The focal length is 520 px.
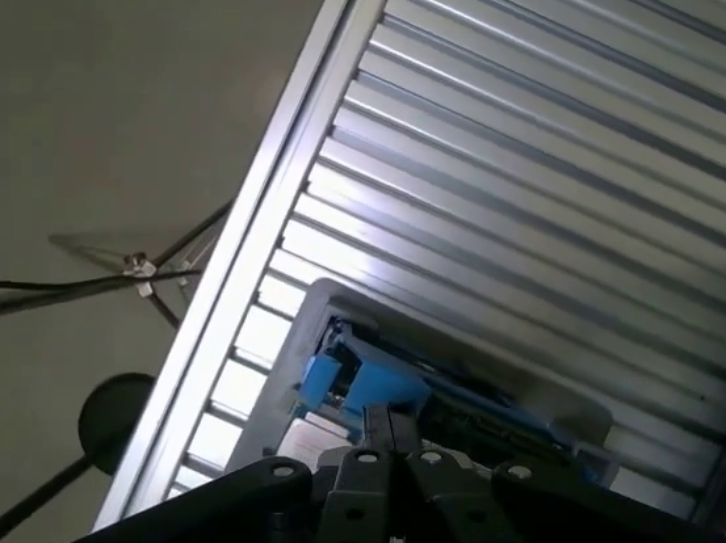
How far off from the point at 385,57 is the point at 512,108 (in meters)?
0.092

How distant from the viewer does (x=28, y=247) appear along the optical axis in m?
1.167

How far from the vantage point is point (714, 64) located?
34.8 centimetres

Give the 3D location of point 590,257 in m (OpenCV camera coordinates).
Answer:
(0.151, -0.009, 0.350)

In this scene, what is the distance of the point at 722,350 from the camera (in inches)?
14.02

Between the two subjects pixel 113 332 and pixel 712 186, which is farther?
pixel 113 332

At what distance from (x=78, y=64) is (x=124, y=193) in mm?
318

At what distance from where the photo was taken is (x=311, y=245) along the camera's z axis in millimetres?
348

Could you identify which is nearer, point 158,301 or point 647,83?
point 647,83

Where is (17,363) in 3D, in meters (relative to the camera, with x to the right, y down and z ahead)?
(-0.807, 0.217, 1.179)

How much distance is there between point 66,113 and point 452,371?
1190 millimetres

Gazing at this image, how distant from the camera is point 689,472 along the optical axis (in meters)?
0.359

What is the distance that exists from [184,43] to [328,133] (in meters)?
0.991

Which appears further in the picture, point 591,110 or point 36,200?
point 36,200

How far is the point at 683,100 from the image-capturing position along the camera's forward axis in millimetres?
348

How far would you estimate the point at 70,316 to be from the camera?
3.862 feet

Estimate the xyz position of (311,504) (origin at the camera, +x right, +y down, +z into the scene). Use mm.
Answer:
(-10, 47, 104)

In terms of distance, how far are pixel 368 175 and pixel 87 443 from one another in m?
1.120

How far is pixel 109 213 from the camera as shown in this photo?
1.165 m

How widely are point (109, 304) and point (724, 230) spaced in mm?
1172

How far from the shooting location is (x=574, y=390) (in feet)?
1.155
